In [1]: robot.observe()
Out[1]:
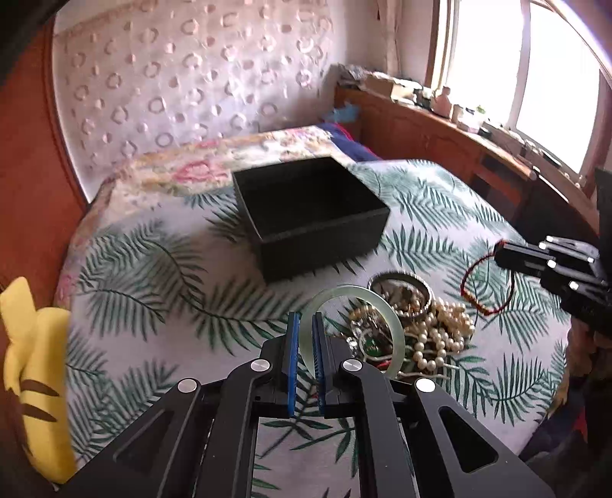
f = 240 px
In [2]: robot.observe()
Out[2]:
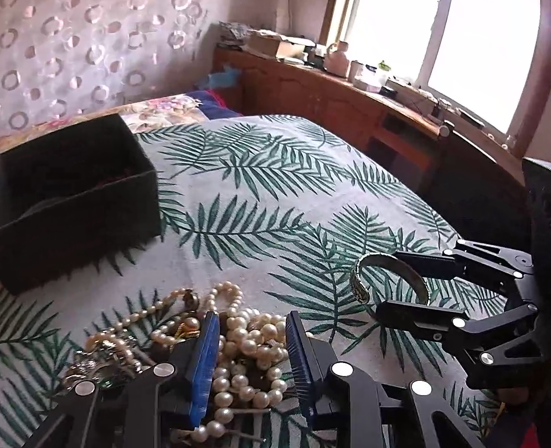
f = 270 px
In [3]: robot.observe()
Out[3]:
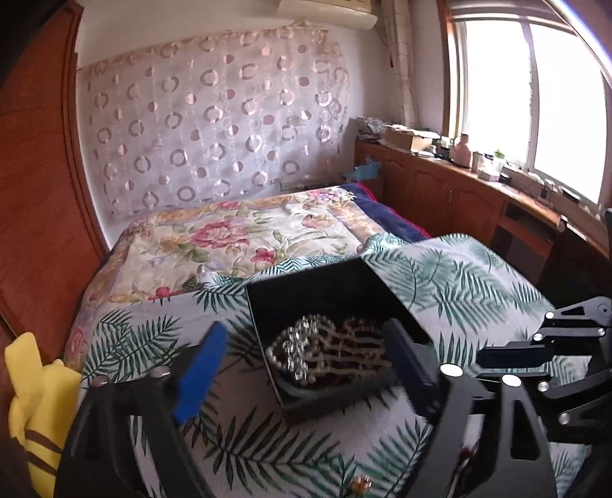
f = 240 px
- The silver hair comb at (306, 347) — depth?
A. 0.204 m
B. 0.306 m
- A. 0.204 m
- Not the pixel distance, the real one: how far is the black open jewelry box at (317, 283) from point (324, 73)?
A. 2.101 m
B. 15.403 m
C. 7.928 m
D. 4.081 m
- A. 2.101 m
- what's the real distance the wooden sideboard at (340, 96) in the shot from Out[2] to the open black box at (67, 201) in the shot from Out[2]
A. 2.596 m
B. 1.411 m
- B. 1.411 m
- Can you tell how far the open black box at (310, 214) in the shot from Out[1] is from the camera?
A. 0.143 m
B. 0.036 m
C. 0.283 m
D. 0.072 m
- C. 0.283 m
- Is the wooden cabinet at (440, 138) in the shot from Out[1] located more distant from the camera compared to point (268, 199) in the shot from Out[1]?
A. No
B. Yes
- B. Yes
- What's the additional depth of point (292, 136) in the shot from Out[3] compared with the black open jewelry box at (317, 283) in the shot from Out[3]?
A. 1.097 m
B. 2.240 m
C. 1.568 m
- C. 1.568 m
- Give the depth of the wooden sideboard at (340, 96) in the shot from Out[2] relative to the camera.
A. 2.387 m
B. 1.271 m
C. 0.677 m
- B. 1.271 m
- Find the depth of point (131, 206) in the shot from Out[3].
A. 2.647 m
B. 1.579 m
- B. 1.579 m
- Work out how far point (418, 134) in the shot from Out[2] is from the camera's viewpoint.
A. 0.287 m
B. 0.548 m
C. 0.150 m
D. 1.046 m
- D. 1.046 m
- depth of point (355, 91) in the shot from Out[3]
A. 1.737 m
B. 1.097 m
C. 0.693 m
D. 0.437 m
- A. 1.737 m
